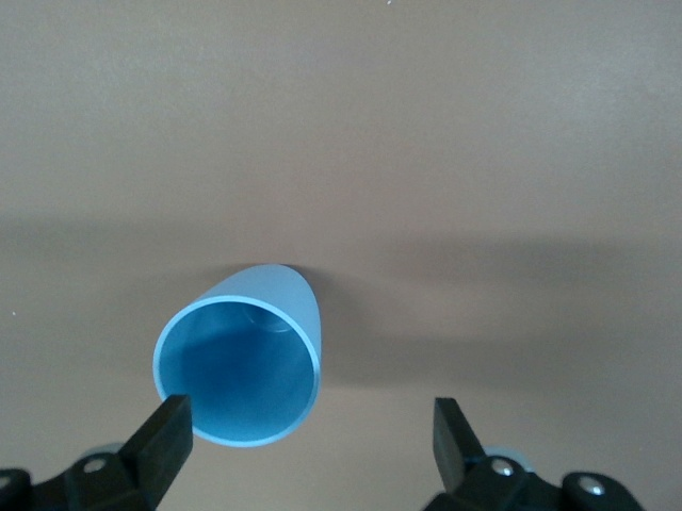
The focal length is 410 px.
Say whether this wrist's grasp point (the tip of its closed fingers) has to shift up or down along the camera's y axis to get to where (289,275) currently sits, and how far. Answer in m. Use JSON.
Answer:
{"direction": "up", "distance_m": 0.048}

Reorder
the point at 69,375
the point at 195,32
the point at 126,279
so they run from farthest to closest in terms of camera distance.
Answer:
the point at 69,375 > the point at 126,279 > the point at 195,32

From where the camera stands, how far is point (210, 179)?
0.273 metres

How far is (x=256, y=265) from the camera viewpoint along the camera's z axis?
0.288m

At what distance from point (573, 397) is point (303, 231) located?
23.6 cm

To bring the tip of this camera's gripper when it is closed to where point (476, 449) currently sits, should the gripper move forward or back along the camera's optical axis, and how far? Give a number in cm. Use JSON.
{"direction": "back", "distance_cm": 4.9}

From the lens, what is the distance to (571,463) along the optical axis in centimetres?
32.1

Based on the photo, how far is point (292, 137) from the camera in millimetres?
265

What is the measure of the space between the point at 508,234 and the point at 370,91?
131 millimetres

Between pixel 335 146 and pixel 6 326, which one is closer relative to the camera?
pixel 335 146

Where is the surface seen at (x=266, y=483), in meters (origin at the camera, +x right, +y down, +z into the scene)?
(-0.062, 0.185, 0.333)

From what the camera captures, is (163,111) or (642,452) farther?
(642,452)

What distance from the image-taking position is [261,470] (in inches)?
13.00

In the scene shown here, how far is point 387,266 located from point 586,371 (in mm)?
168

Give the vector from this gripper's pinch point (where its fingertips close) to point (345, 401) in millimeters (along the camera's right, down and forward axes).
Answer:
(12, 50, 149)

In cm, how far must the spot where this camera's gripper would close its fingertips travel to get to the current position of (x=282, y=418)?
5.2

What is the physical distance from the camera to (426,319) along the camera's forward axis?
0.294 metres

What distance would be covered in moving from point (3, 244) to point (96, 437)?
0.163 m

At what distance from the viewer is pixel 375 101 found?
0.258m

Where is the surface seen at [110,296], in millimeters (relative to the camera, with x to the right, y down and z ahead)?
(-169, 28, 296)

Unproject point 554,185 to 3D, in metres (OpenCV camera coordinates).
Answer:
(0.138, -0.047, 0.269)

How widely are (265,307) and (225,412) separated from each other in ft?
0.224

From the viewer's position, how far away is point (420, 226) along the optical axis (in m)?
0.277

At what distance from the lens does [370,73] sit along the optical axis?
25.5cm

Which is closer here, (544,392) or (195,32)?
(195,32)

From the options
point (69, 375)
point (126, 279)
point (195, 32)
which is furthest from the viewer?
point (69, 375)

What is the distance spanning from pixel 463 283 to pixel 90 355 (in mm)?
280
